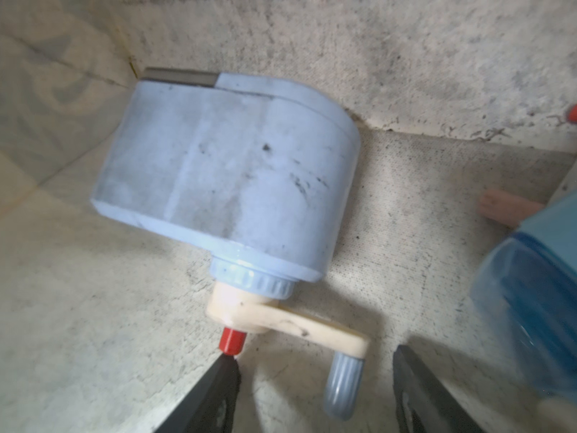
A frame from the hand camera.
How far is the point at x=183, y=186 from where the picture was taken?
Roughly 7.9 cm from the viewpoint.
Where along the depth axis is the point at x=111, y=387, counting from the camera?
It's about 9.5 cm away.
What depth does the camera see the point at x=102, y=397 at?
It's roughly 9.4 cm from the lens.
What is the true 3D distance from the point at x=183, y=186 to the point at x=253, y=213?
It comes to 2.5 cm.
